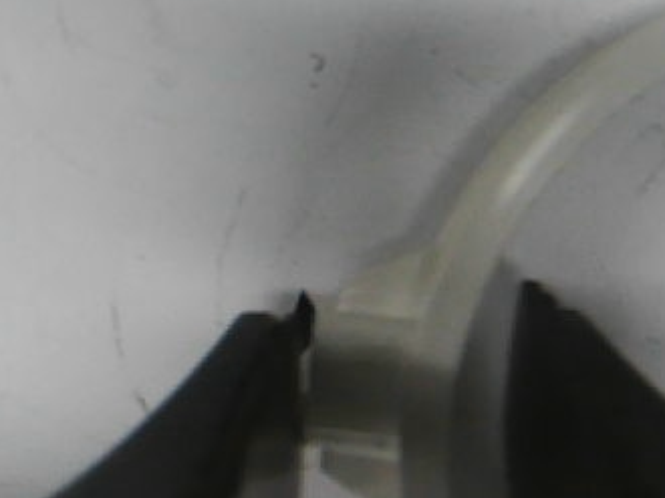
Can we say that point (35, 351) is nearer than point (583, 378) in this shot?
No

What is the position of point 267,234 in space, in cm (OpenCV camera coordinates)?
(-0.9, -0.2, 13.6)

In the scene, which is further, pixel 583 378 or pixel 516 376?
pixel 516 376

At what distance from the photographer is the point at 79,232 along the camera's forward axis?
138 mm

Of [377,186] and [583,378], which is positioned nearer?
[583,378]

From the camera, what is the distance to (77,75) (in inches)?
5.34

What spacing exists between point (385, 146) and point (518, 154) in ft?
0.061

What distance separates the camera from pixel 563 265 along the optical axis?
133 millimetres

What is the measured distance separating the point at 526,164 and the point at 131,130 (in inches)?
2.11

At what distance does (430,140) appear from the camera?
0.435 feet

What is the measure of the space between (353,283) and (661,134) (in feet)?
0.152

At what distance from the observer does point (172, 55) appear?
0.440ft

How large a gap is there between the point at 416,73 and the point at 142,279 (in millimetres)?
47

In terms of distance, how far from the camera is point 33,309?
0.459 feet

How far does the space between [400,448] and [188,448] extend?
0.047 m

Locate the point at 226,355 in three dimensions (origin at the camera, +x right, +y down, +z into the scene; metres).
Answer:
(-0.011, 0.011, 0.111)

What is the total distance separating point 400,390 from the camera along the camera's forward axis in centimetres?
12.9

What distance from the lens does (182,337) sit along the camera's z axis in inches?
5.46

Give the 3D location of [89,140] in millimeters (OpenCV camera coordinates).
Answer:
(-33, -15, 136)

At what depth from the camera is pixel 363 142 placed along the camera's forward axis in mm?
133

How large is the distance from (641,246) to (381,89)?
41mm
